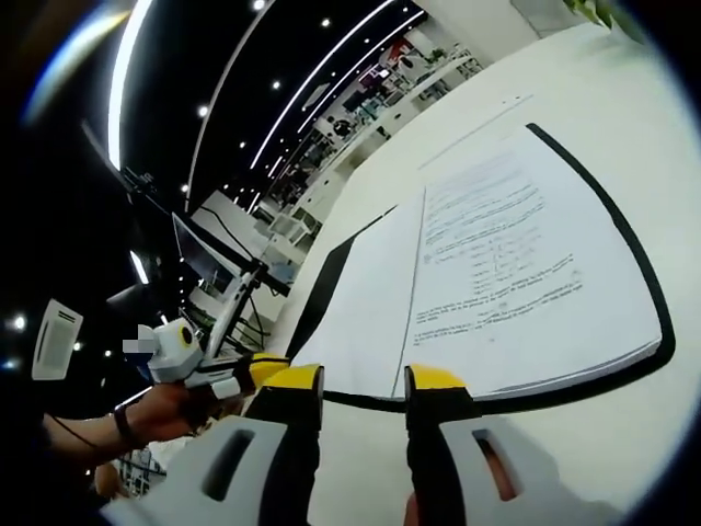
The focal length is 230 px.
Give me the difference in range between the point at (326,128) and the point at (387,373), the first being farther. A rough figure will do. About 4668mm.
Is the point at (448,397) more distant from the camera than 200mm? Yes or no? No.
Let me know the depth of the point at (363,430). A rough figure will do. About 164mm.
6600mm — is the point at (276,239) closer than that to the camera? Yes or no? Yes.
